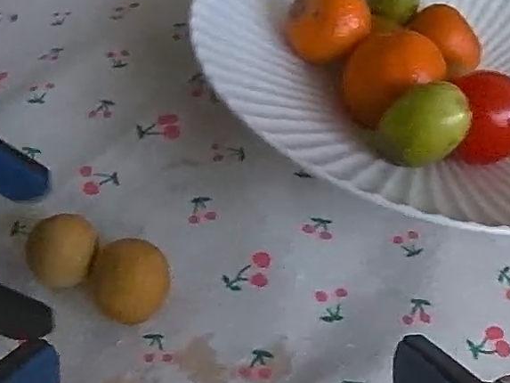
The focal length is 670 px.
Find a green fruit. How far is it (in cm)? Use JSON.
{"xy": [429, 121], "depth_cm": 22.1}
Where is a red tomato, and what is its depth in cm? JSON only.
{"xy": [503, 109], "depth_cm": 23.3}
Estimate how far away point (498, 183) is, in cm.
23.8
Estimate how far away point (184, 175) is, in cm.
25.6
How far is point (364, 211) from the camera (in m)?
0.249
